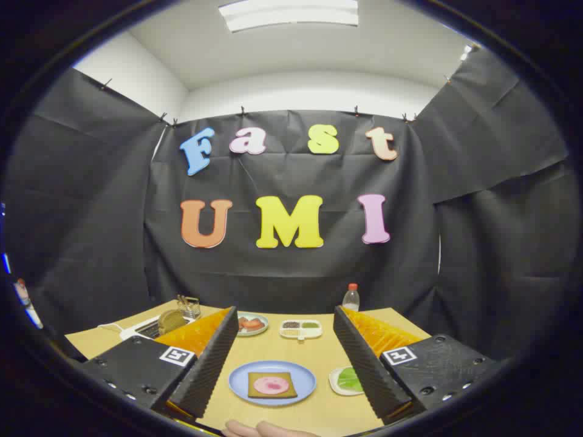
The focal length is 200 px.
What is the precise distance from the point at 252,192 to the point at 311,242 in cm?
45.1

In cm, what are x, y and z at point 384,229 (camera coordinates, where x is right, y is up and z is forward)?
(51.2, -6.5, 99.1)

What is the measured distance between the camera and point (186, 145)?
1144mm

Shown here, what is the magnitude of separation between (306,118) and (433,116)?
0.891m

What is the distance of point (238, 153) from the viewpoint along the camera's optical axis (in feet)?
3.670

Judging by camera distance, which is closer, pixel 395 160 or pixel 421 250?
pixel 421 250

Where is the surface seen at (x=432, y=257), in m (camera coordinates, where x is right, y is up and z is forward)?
(0.810, -0.249, 0.886)

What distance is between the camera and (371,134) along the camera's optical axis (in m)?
1.100

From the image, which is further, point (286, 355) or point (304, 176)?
point (304, 176)

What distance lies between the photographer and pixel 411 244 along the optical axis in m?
0.935

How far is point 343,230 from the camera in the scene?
1012 mm

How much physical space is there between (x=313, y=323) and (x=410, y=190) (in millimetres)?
968

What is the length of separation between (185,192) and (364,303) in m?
1.288

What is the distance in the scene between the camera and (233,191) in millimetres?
1078

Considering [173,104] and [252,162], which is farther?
[173,104]

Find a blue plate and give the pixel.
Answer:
(238,381)

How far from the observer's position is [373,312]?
2.479ft

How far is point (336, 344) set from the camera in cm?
51.1
